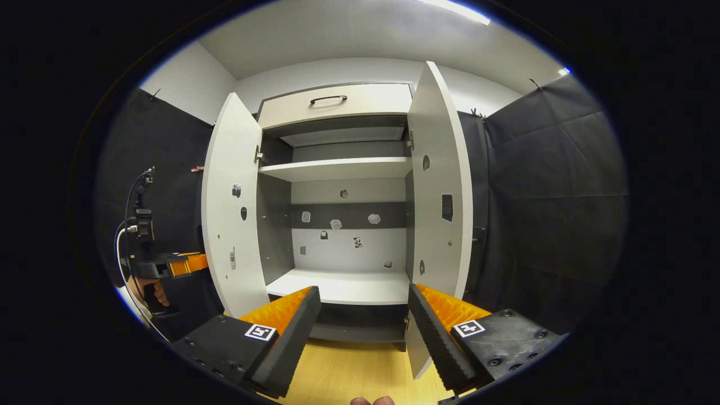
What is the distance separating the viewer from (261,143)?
476mm

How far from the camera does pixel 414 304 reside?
0.404ft

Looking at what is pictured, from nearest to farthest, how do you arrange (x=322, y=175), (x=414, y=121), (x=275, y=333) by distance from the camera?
(x=275, y=333) → (x=414, y=121) → (x=322, y=175)

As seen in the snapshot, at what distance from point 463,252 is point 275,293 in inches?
22.08

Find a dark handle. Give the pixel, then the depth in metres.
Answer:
(329, 99), 0.459 metres

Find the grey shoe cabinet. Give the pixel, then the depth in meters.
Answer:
(337,169), 0.553 meters

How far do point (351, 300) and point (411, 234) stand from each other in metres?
0.32

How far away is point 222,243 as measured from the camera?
314 millimetres

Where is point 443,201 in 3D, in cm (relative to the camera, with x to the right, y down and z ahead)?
(12.7, -1.0, 25.8)

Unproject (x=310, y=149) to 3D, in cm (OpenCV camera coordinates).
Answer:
(-22.8, -28.9, 74.6)

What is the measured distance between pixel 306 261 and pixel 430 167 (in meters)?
0.68

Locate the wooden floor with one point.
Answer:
[349, 371]

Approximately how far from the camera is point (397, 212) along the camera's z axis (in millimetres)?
748

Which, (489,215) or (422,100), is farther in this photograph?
(489,215)

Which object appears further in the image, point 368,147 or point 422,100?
point 368,147

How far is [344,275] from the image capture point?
680 mm

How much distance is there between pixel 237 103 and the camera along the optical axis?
30.1 centimetres

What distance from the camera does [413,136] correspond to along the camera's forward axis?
41.9cm

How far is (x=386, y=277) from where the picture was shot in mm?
654

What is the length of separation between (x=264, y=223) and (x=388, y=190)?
0.51 metres
